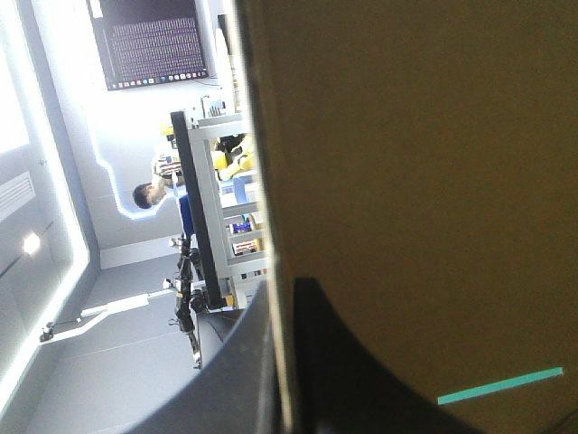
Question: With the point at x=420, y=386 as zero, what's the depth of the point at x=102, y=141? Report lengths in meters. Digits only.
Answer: 4.64

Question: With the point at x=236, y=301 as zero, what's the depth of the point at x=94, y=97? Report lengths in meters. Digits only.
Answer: 2.85

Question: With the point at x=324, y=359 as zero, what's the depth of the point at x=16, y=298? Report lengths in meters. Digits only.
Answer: 3.55

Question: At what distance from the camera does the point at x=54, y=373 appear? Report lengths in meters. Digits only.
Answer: 3.57

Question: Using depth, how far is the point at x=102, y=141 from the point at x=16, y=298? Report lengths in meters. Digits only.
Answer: 1.85

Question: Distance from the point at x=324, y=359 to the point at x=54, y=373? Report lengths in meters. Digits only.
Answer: 4.18

